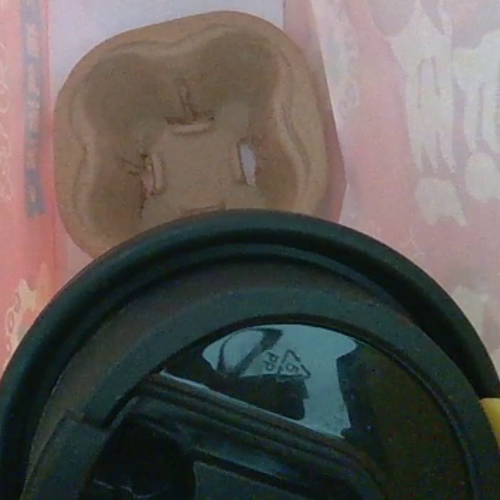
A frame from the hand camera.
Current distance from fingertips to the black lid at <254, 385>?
0.7 in
